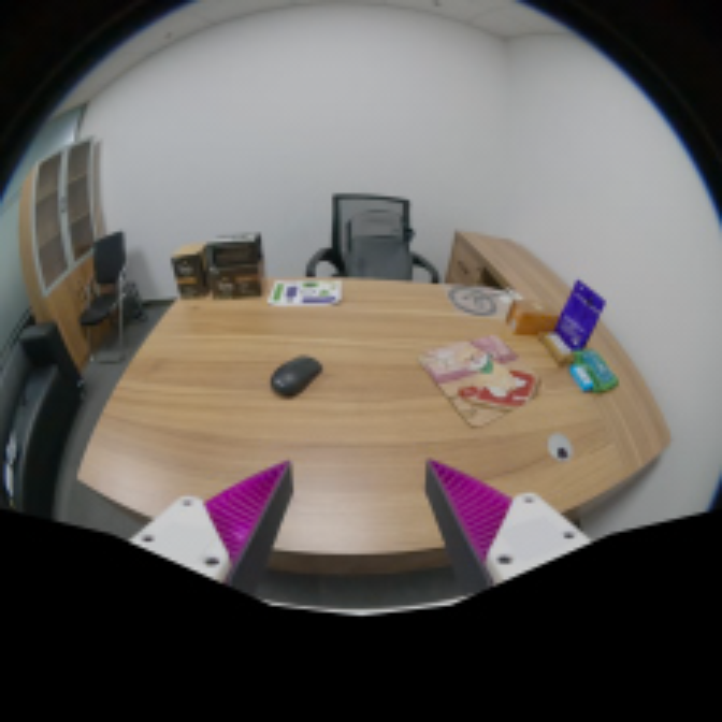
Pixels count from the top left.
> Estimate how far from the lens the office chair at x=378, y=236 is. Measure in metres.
Approximately 1.304 metres.
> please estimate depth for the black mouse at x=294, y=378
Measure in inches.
19.2 inches or so.
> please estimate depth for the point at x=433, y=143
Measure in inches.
53.2 inches or so.
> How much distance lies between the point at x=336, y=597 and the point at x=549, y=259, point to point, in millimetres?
Roughly 1905 millimetres in a straight line.
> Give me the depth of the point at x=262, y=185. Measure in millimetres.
I'd say 1499 millimetres.
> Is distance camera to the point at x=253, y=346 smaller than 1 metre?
Yes.
